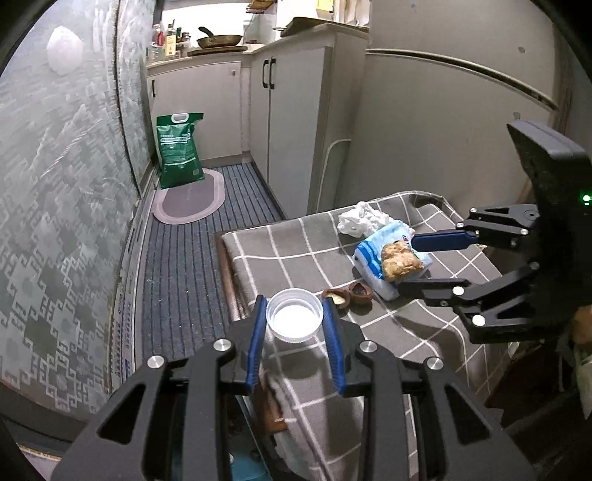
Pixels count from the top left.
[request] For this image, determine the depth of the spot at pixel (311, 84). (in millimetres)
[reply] 464
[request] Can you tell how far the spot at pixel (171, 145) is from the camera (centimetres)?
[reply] 101.7
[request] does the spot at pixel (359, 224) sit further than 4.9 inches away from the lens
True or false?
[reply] True
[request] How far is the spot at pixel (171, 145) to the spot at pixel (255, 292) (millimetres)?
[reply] 1213
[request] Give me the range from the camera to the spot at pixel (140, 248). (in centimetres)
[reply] 71.4
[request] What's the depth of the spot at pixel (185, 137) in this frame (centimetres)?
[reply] 104.9
